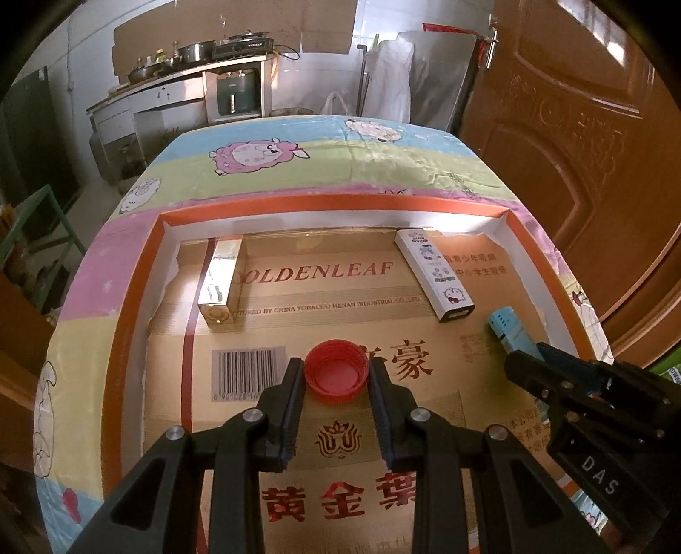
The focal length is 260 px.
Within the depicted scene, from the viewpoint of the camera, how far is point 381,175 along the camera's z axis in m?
0.259

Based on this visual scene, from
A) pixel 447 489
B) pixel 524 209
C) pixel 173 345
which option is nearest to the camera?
pixel 447 489

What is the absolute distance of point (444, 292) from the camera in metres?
0.152

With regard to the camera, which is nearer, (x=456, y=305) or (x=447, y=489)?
(x=447, y=489)

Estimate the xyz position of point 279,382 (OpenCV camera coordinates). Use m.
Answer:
(-0.029, 0.042, 0.125)

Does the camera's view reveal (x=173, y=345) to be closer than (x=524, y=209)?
Yes

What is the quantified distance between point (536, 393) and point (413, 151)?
341 mm

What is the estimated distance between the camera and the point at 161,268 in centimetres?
15.4

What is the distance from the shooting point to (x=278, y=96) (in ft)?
4.552

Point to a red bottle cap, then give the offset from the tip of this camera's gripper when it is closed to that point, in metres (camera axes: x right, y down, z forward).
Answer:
[336,377], offset (0.000, 0.003, -0.010)

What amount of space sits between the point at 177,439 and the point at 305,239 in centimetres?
15.6

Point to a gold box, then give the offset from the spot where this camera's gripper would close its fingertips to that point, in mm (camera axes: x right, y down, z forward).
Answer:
[219,288], offset (-65, -40, 3)

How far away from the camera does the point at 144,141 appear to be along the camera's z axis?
110.0cm

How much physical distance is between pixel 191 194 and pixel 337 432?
253 millimetres

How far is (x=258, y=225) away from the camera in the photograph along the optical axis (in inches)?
7.08

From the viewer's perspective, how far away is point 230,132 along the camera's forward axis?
1.096 feet

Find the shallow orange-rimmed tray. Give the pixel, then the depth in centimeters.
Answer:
(128,307), 11.4 centimeters

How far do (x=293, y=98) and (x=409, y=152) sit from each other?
5.494 ft

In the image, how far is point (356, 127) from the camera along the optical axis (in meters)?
0.354

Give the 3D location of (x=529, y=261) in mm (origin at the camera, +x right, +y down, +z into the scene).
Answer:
(165, -31, 179)

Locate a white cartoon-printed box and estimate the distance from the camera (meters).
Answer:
(434, 275), 0.160 meters
